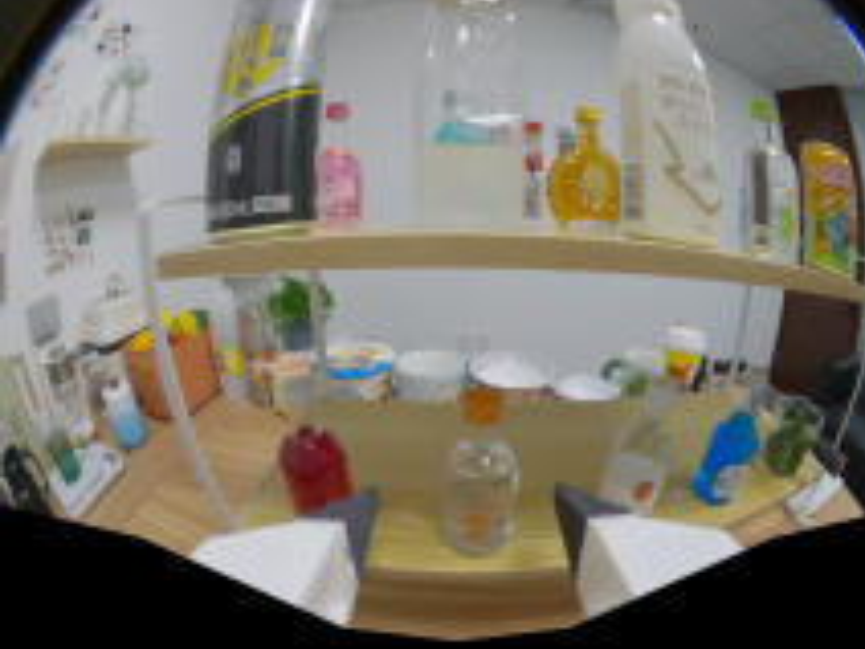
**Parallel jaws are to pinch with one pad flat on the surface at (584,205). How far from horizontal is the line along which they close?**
1 deg

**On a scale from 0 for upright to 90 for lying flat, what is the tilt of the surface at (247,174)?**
0 deg

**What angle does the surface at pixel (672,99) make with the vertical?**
1 deg

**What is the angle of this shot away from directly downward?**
73 deg

